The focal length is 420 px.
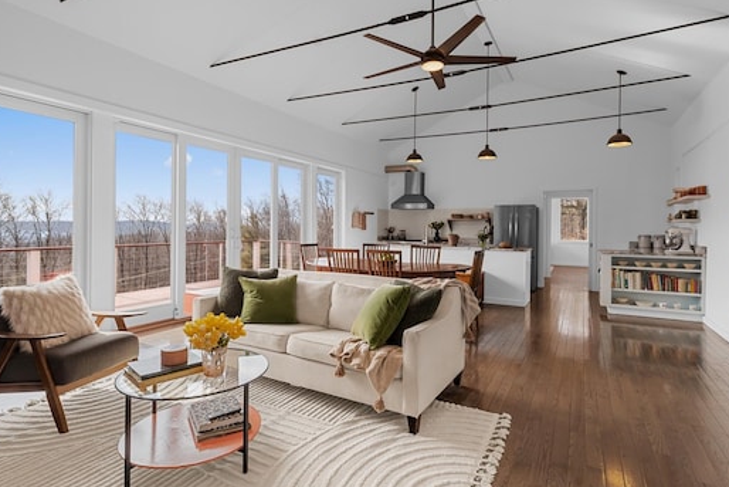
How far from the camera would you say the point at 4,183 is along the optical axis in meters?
3.86

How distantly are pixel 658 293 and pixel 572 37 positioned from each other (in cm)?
380

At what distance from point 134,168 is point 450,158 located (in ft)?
22.3

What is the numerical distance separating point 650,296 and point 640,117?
372 cm

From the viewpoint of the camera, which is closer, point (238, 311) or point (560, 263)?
point (238, 311)

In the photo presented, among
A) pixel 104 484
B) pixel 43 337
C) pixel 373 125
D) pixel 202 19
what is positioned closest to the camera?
pixel 104 484

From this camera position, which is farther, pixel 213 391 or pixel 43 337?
pixel 43 337

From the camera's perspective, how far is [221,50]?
500 centimetres

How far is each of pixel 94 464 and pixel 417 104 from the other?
771cm

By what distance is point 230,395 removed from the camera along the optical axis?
265 cm

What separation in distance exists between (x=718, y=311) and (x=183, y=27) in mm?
7136

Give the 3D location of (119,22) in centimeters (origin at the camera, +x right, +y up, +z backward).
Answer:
(-243, 220, -411)

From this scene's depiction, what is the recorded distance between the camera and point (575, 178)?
8637 mm

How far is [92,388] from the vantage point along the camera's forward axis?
10.7ft

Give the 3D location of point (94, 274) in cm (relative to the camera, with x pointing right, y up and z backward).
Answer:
(-284, -32, -446)

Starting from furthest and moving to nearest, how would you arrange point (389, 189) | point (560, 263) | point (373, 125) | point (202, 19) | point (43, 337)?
point (560, 263)
point (389, 189)
point (373, 125)
point (202, 19)
point (43, 337)

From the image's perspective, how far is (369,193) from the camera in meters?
9.67

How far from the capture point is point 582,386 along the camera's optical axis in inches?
137

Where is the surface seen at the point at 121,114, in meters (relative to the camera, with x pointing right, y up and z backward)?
(-2.63, 1.40, -4.52)

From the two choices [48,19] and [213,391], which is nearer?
[213,391]

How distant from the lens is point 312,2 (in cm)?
461

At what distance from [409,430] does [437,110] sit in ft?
25.1

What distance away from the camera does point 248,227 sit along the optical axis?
649cm
